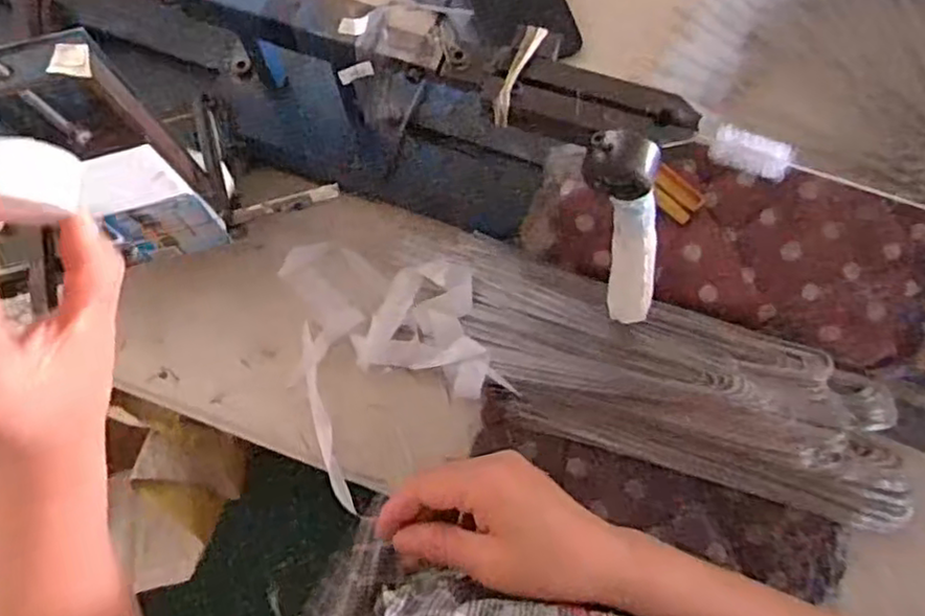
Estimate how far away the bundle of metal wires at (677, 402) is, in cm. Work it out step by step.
Edge pixels: (465, 319), (900, 466)
Physical size ≈ 30.1 cm
Size in pixels = √((900 − 465)² + (466 − 319)²) = 459 px
Focal length ≈ 700 px
Distance = focal length × physical size / size in pixels = 700 × 30.1 / 459 = 45.9 cm
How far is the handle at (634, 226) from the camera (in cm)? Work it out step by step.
Edge pixels: (621, 128), (616, 322)
Physical size ≈ 11.3 cm
Size in pixels = √((621 − 616)² + (322 − 128)²) = 194 px
Distance = focal length × physical size / size in pixels = 700 × 11.3 / 194 = 40.8 cm
